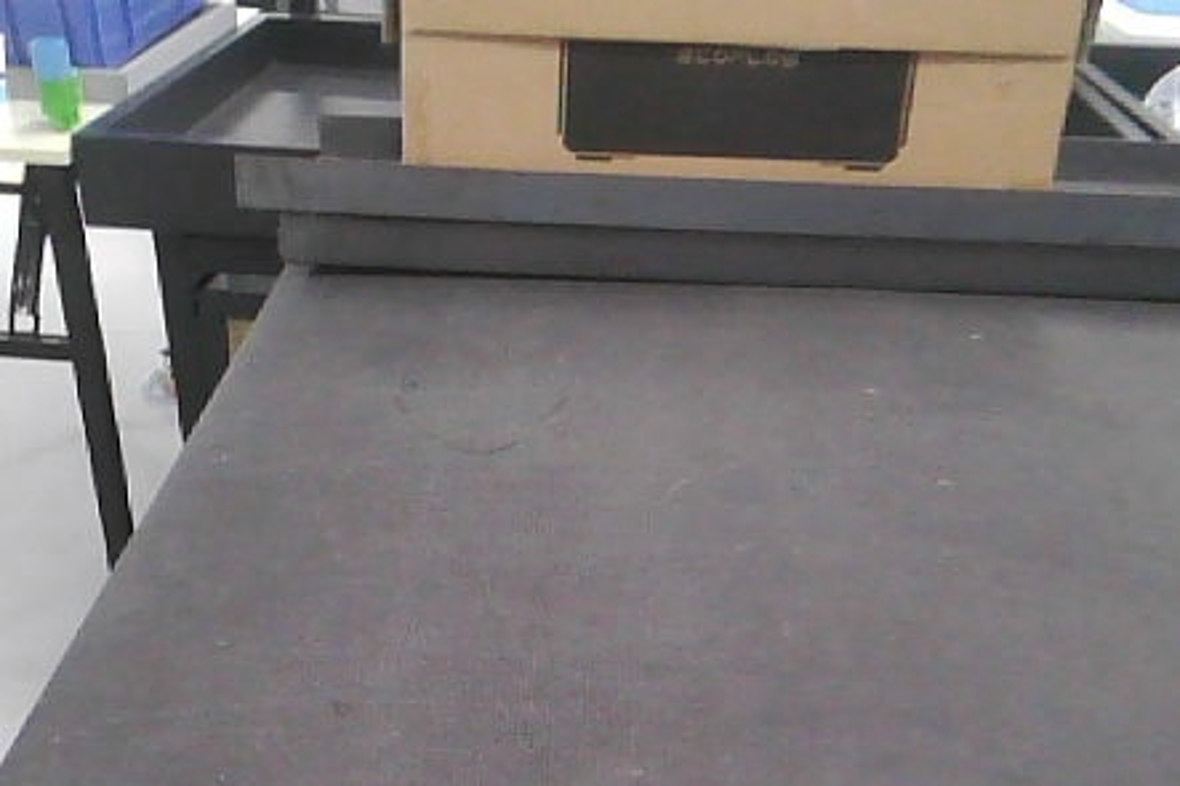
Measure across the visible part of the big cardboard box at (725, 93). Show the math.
Physical size ≈ 46.4 cm
Edges: (403, 93), (1069, 93)
Apparent size = 1069 - 403 = 666 px
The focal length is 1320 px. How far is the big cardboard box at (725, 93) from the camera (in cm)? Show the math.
Depth = focal length * physical size / apparent size = 1320 * 46.4 / 666 = 92.0 cm
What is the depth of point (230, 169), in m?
1.37
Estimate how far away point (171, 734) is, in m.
0.56
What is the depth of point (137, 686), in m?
0.59
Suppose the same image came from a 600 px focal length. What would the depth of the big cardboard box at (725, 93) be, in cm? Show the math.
Depth = focal length * physical size / apparent size = 600 * 46.4 / 666 = 41.8 cm
